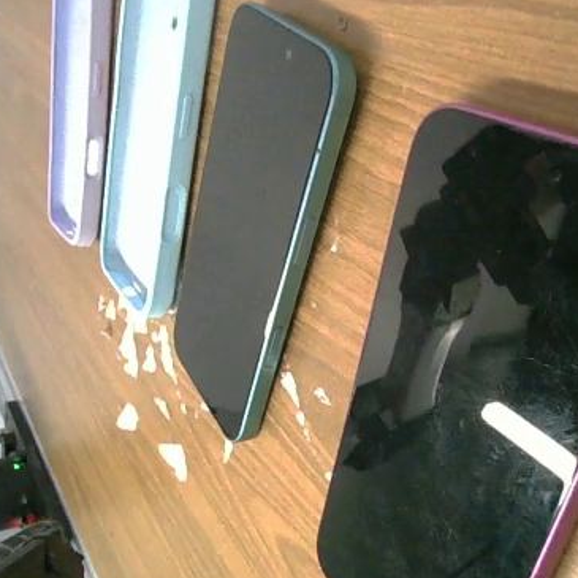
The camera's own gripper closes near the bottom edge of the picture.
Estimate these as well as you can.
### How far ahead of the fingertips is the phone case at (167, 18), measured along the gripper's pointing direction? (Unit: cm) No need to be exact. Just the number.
23

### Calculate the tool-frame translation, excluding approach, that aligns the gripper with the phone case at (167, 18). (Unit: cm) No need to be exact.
left: 9; up: 8

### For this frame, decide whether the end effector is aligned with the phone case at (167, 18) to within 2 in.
no

